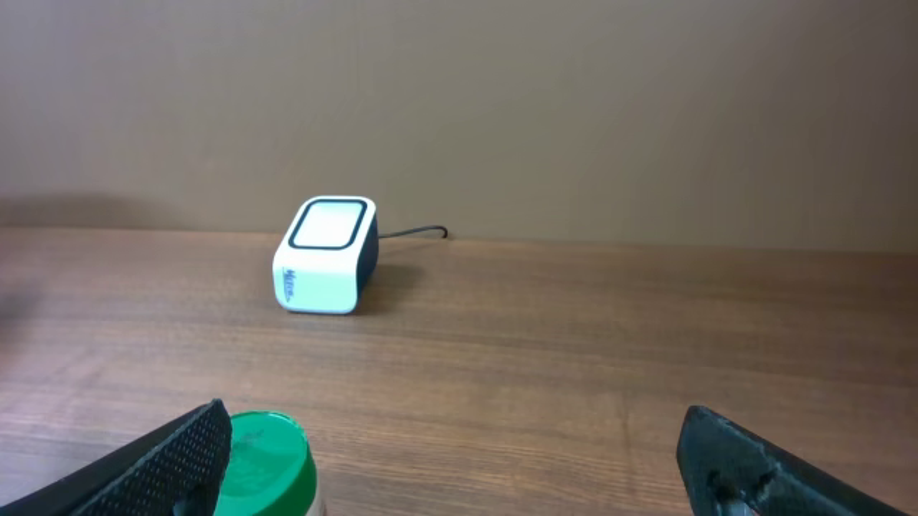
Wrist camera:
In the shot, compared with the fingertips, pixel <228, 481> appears lower.
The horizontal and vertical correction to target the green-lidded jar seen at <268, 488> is 8.2 centimeters left and 10.5 centimeters down.
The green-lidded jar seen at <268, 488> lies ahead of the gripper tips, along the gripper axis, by 7.0 centimeters.
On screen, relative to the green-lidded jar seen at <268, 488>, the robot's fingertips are higher.
